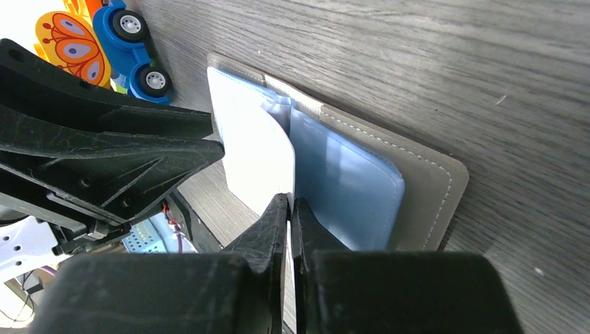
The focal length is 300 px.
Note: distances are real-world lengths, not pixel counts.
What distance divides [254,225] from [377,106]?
2.35 inches

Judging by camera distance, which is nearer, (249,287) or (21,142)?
(249,287)

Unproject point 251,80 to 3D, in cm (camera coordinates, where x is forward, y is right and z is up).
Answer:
(16.2, -2.4, 4.7)

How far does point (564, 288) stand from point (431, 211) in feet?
0.13

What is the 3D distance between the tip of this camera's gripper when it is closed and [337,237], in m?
0.03

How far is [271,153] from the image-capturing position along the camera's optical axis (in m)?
0.16

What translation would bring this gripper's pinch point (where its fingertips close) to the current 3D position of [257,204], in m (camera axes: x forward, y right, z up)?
(0.052, -0.023, -0.008)

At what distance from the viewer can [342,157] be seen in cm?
12.2

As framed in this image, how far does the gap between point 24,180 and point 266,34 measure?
5.97 inches

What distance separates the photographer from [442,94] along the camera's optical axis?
0.09 metres

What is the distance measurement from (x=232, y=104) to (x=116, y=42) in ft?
0.47

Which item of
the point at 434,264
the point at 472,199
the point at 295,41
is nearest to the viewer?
the point at 434,264

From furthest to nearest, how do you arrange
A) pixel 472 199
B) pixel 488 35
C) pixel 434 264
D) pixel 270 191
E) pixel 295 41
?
pixel 270 191 → pixel 295 41 → pixel 472 199 → pixel 488 35 → pixel 434 264

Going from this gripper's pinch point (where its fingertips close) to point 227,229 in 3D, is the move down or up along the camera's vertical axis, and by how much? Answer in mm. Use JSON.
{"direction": "down", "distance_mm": 48}

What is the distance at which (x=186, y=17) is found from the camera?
19.2 centimetres

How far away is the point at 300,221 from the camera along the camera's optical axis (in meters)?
0.11

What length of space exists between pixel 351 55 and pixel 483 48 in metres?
0.04

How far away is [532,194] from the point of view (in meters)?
0.08

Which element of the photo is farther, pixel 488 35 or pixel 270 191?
pixel 270 191

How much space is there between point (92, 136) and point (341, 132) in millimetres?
134

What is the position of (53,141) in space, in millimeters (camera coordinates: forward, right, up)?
(148, -121, 13)

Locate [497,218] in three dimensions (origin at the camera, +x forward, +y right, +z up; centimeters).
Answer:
(8.9, 6.0, -1.5)

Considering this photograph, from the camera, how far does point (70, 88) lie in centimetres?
17.2

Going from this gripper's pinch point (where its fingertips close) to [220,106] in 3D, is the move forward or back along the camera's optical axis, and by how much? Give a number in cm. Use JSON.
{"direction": "forward", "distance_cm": 4.0}

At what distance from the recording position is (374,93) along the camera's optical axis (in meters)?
0.10

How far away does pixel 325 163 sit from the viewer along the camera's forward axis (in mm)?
131

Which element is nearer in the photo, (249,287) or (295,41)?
(249,287)
